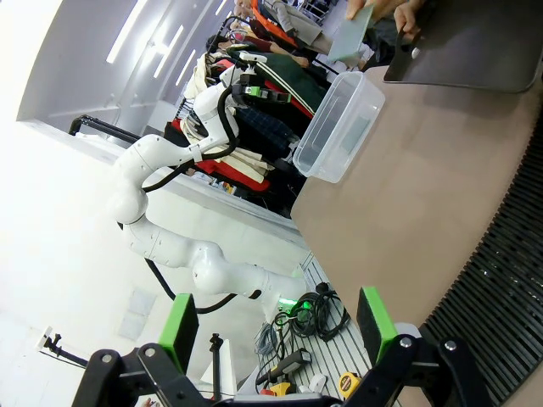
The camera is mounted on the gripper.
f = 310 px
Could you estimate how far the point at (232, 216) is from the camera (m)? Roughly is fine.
2.06
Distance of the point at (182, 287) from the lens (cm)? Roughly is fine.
207
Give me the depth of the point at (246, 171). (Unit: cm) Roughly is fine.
209
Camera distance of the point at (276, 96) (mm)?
782
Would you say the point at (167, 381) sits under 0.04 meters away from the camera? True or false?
false
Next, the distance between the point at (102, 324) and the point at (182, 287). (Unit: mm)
882
